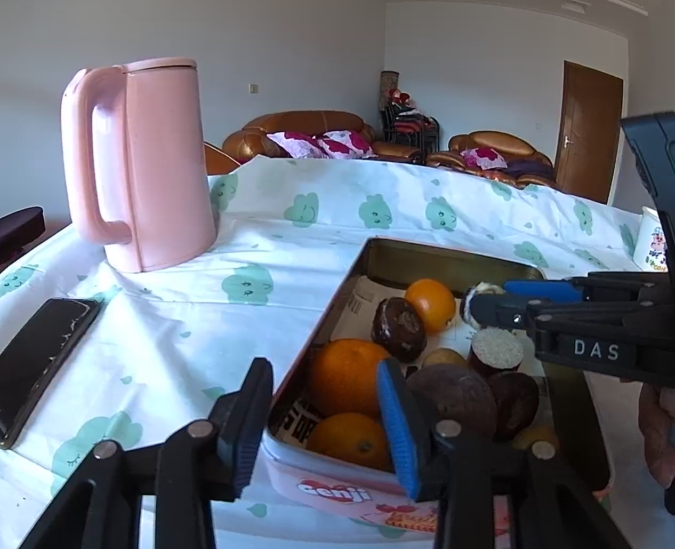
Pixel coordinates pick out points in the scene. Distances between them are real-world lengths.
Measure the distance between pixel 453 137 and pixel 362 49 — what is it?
1.71 meters

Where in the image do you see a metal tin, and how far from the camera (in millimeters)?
(444, 252), 254 millimeters

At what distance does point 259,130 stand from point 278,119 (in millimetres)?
266

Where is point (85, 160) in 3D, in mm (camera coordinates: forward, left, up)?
(190, 198, 93)

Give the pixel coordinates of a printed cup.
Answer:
(650,240)

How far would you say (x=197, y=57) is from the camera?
6.446 ft

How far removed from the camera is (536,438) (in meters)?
0.12

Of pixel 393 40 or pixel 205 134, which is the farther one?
pixel 393 40

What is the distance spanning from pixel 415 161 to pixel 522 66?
2139 mm

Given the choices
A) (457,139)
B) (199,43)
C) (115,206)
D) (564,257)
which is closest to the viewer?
(115,206)

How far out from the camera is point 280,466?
10.2 centimetres

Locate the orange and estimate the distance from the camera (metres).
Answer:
(345,374), 0.144 metres

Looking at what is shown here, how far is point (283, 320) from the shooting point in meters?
0.23

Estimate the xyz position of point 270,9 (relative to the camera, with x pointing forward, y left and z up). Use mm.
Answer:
(2284, 596, 2514)

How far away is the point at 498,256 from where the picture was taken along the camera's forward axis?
0.35 m

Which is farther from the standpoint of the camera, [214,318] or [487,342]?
[214,318]

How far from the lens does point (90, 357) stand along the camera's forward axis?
178 millimetres

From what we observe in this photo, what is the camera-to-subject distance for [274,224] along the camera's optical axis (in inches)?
15.03

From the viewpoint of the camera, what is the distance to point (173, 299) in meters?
0.25

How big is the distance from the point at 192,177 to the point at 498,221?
0.41 m

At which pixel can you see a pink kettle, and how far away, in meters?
[142, 165], 0.253 meters

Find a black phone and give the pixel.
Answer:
(31, 351)
